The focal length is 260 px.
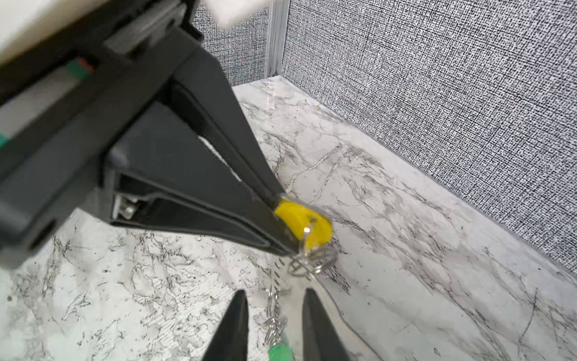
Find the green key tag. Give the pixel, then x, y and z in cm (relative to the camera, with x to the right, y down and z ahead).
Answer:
[279, 356], at (-1.1, 18.1, 31.5)

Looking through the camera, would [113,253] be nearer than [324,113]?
Yes

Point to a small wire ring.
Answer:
(305, 265)

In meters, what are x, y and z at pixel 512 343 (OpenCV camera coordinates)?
(0.281, 0.188, 0.367)

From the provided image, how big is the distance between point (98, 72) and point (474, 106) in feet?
1.952

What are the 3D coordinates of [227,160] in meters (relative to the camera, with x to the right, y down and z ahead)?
(-0.023, -0.007, 0.097)

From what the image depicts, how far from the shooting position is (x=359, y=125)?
0.692 m

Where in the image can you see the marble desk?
(442, 295)

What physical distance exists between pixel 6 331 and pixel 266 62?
785 millimetres

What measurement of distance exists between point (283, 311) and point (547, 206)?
1.568ft

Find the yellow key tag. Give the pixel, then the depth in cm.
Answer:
(303, 226), 10.4 cm

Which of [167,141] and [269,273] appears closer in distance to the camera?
[167,141]

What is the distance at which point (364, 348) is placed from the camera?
0.334 metres

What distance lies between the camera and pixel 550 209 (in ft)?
1.555

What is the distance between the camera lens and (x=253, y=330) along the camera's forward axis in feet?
1.075

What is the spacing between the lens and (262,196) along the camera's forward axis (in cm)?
10.3

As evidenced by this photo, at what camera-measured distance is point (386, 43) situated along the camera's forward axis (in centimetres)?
57.1

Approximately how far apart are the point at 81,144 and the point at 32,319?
36.8 centimetres

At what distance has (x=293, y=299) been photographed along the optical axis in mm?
357

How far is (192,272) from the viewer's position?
360mm

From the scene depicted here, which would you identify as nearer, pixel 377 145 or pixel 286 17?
pixel 377 145
